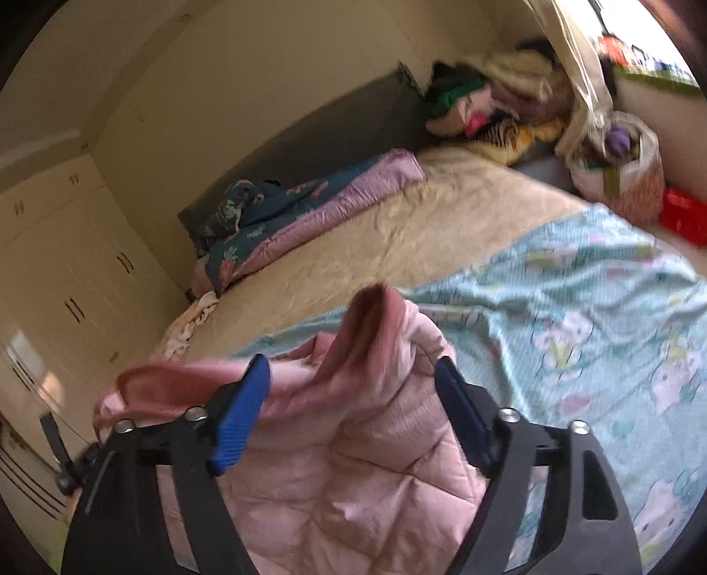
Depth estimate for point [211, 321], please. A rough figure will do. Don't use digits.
one hundred nine centimetres

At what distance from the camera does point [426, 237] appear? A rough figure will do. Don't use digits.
sixty-five centimetres

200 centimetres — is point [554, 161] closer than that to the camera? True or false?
true

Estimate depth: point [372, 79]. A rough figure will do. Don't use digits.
one hundred fifty-seven centimetres

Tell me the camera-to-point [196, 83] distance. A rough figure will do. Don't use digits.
one hundred fifty-two centimetres

